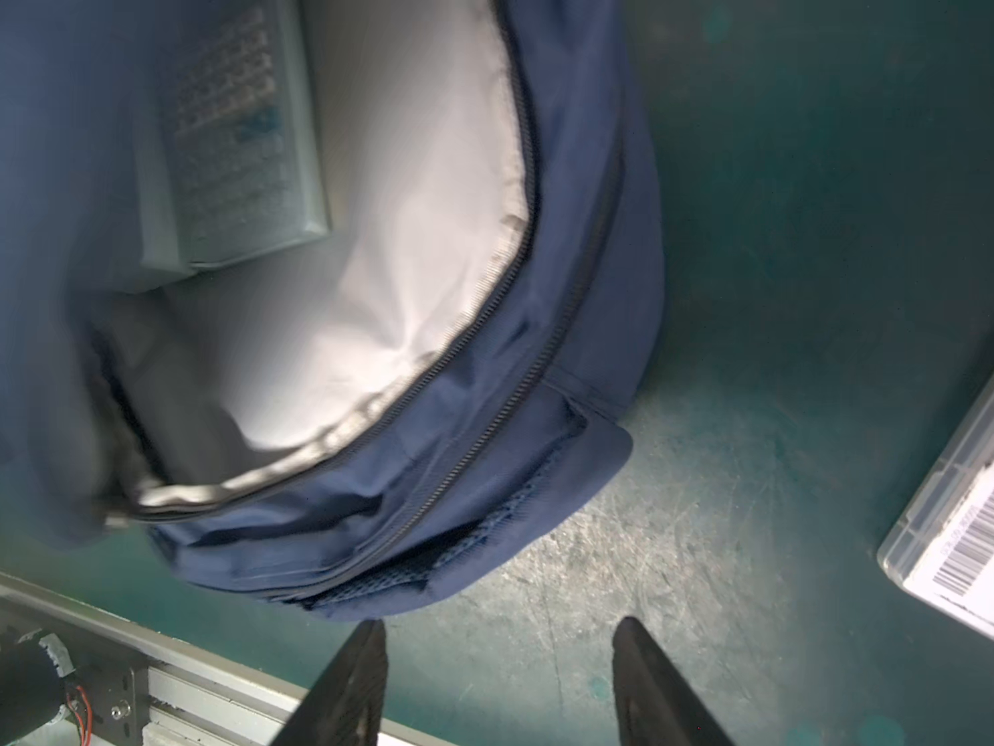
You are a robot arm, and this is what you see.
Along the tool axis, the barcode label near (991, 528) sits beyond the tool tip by 5.4 cm.
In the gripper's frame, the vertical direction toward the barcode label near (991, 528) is down.
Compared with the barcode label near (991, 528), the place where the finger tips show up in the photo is lower.
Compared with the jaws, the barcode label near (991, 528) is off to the right.
